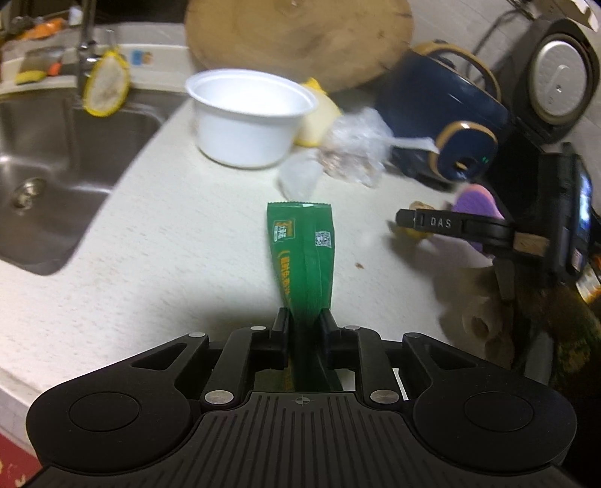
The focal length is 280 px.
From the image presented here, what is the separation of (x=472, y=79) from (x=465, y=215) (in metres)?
0.472

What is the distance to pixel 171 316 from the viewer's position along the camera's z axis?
6.99 inches

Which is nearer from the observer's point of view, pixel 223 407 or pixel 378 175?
pixel 223 407

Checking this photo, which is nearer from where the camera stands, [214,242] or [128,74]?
[214,242]

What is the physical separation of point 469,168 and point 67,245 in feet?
2.314

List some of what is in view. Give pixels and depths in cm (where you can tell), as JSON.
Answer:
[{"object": "pale speckled bench", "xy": [158, 263], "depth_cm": 20.0}, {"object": "steel sink", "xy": [56, 158]}]

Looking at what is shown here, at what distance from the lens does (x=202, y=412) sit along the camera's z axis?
56mm

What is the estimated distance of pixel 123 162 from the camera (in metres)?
0.438

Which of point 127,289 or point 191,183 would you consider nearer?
point 127,289

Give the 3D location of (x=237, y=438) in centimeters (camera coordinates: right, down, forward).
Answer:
(-1.3, 3.9, 4.7)

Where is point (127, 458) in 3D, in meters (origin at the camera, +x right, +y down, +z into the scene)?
(-0.034, 0.041, 0.035)

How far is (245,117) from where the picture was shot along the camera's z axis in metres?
0.237

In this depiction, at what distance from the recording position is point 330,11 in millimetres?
349

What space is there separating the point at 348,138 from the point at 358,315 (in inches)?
8.79

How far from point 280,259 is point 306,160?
205 millimetres

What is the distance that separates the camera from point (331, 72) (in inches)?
16.17

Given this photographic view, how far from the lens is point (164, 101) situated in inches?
15.61

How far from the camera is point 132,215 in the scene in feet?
0.719
